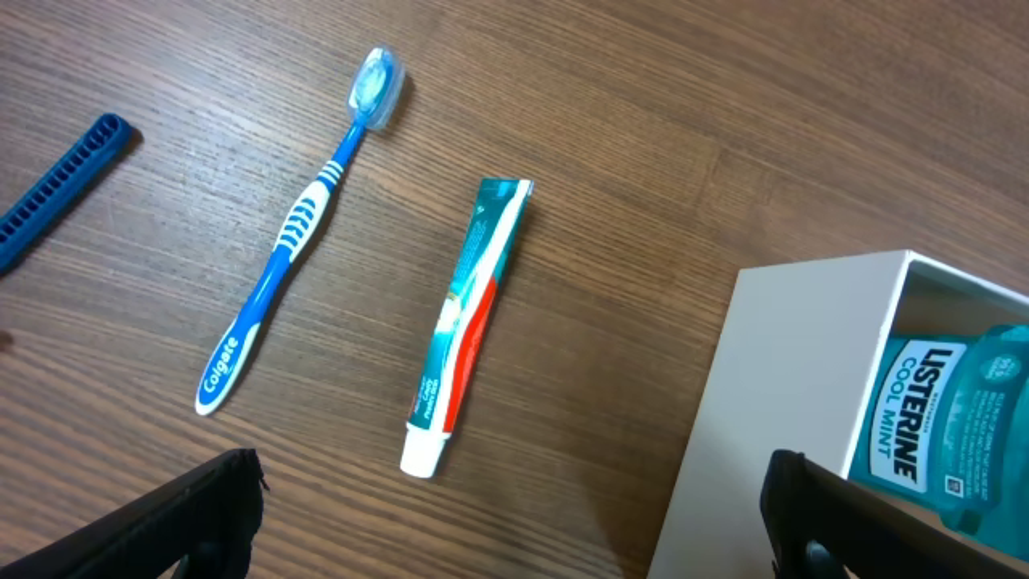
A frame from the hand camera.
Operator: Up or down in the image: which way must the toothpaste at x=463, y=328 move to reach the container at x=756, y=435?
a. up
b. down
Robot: b
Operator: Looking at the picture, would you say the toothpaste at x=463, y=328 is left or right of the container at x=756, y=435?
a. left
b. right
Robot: a
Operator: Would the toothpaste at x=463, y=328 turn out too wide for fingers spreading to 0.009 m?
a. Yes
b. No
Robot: a
